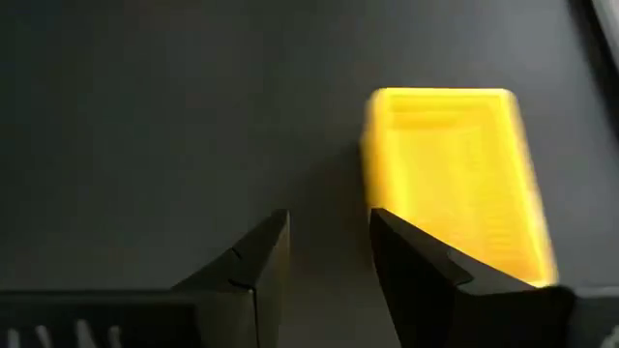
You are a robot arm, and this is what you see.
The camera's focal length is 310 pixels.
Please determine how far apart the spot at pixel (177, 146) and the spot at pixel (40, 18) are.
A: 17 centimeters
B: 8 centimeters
A
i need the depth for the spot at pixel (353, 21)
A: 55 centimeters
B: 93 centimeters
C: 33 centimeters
C
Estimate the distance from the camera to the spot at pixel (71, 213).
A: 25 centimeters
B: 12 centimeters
A
